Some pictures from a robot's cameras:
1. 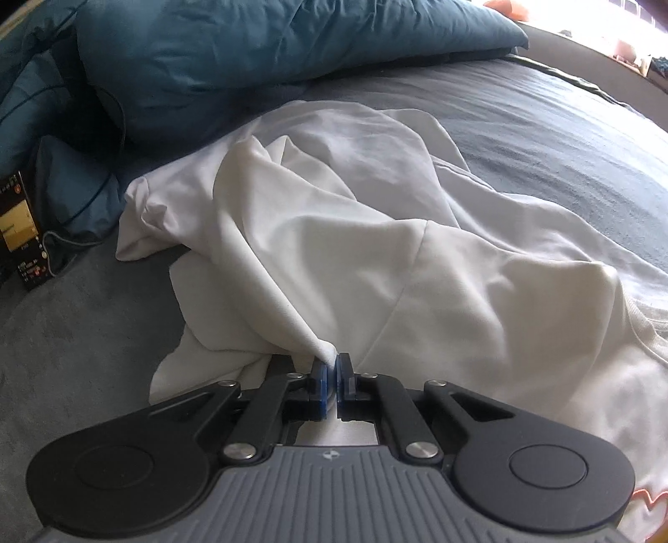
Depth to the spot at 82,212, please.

284 millimetres

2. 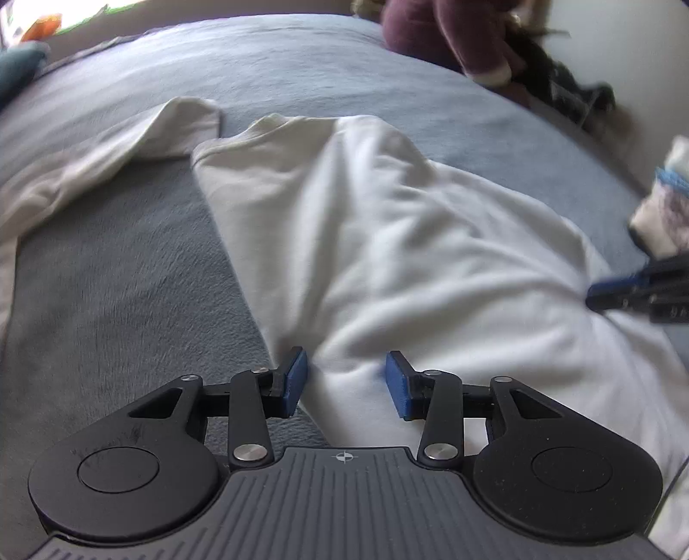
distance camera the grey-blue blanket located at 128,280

159 millimetres

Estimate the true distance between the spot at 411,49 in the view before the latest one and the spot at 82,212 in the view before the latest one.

575 millimetres

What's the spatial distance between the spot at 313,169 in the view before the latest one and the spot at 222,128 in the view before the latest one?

238 millimetres

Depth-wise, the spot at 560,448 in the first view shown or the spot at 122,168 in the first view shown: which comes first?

the spot at 560,448 in the first view shown

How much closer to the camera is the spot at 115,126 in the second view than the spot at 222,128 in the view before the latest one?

144 millimetres

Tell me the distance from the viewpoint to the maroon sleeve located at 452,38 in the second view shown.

483 millimetres

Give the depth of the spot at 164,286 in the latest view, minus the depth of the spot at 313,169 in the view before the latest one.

-86 millimetres

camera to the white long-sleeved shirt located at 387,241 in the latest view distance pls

178 millimetres

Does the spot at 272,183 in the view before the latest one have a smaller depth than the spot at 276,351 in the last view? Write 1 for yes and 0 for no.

0

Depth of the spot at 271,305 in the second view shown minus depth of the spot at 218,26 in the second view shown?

-486 millimetres

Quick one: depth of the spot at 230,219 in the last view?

190 millimetres

